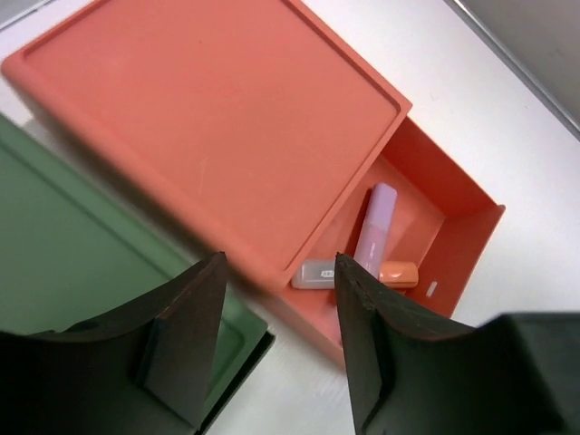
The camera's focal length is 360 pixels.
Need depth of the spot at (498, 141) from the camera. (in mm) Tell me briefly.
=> Relative to the camera, the spot at (498, 141) sits at a depth of 405mm.
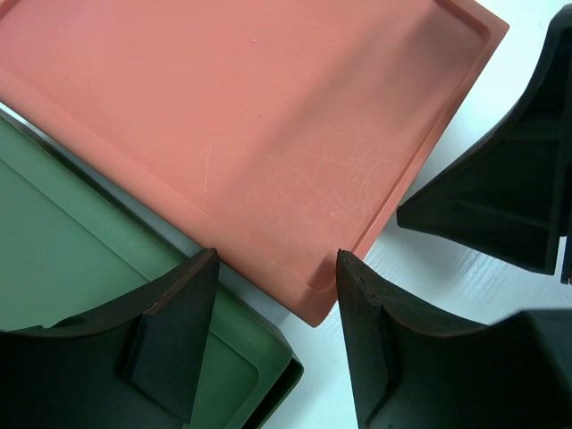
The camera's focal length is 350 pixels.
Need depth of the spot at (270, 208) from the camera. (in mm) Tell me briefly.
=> Relative to the camera, the spot at (270, 208) sits at a depth of 152mm.
